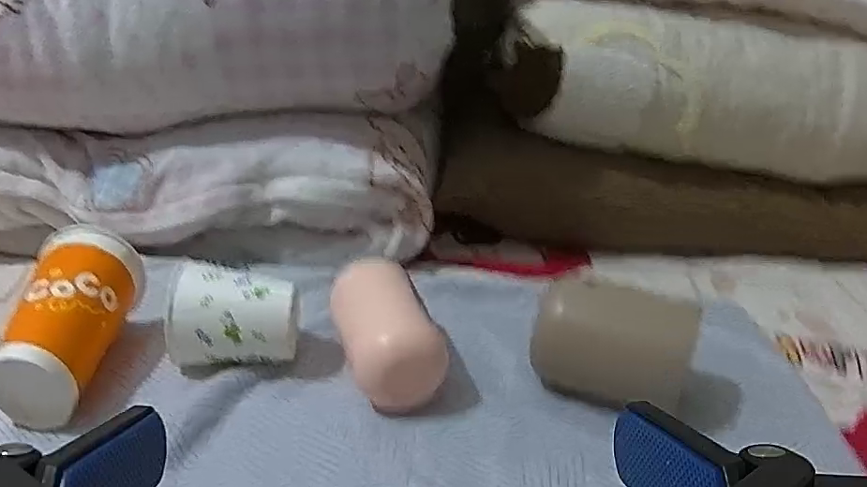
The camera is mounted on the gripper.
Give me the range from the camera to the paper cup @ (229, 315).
Approx. 445 millimetres.
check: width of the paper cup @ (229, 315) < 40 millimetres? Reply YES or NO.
NO.
